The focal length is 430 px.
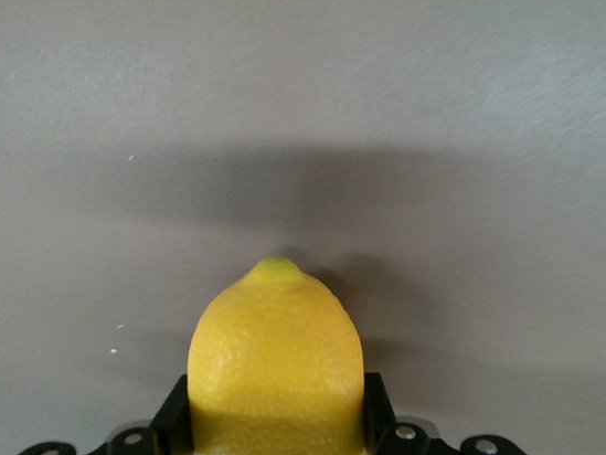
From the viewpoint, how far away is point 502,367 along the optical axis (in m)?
0.166

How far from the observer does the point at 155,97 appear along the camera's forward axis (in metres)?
0.185

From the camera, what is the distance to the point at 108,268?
0.688 feet

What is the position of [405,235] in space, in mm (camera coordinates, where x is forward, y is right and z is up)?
(167, 40, -3)

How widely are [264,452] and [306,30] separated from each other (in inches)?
5.81

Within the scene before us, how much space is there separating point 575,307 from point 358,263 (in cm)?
8.2

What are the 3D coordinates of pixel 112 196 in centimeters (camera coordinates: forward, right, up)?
(20.0, -8.9, 1.5)

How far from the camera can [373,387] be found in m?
0.142

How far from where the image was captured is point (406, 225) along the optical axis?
16.6cm

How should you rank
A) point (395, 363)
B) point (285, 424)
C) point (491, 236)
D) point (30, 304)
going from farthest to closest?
point (30, 304) → point (395, 363) → point (491, 236) → point (285, 424)

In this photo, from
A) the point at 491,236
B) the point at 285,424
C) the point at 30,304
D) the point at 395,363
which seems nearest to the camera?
the point at 285,424

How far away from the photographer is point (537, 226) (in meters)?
0.153

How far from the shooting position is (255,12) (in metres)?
0.166

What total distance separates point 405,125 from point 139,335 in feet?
0.525

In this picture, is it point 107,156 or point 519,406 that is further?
point 107,156

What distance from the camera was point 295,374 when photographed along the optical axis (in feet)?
0.431

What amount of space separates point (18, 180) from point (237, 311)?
0.149 metres

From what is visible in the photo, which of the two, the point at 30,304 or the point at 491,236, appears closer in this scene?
the point at 491,236

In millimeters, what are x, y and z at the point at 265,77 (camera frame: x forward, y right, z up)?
(170, -15, 59)

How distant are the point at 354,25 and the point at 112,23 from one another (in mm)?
104

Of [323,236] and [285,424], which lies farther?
[323,236]

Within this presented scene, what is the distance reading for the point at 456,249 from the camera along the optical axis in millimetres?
163

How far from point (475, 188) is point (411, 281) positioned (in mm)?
43
